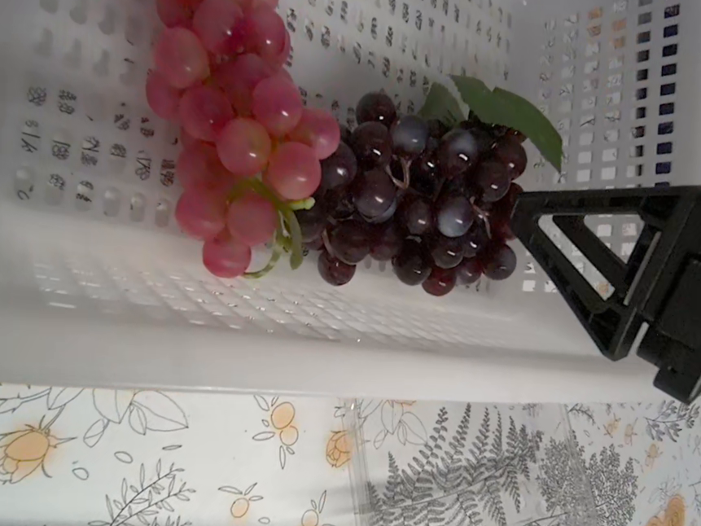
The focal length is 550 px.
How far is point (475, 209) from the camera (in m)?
0.254
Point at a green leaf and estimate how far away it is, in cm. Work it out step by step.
Pixel: (501, 111)
Edges: (452, 75), (562, 148)
Apparent size = sqrt((562 - 452)^2 + (148 - 75)^2) = 132 px
Physical size: about 6.4 cm
Distance = focal length * physical size / apparent size = 550 * 6.4 / 132 = 26.7 cm
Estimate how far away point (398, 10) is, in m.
0.294
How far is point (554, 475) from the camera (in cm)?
39.3
